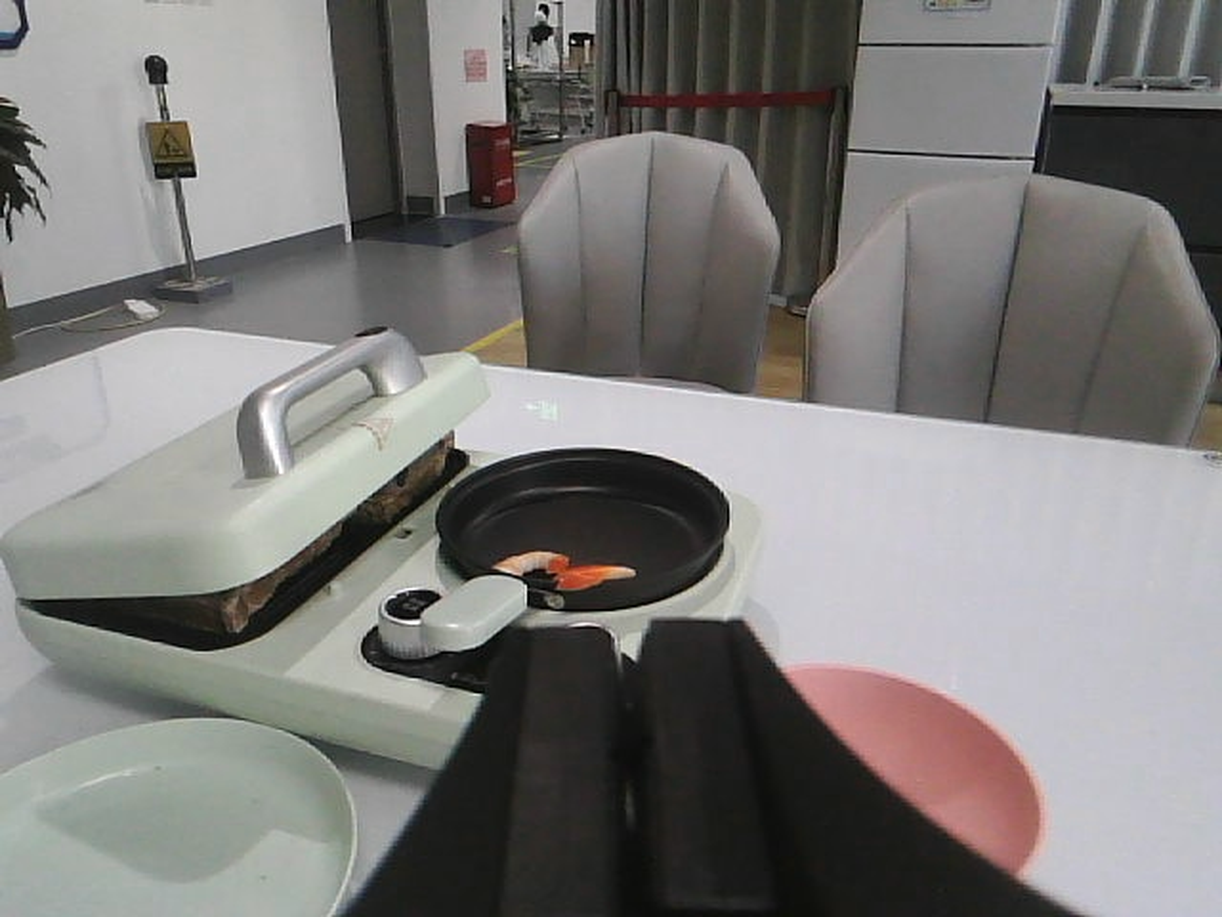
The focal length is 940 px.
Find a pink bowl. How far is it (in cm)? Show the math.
Pixel: (940, 755)
Edges: (827, 664), (1040, 836)
Size in the image = √((1040 - 827)² + (836 - 664)²) = 274 px
Real size ≈ 10.5 cm
Distance = focal length × real size / size in the image = 940 × 10.5 / 274 = 36.0 cm
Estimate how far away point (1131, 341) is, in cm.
113.9
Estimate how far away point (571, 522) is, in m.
0.559
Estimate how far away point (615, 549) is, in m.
0.531
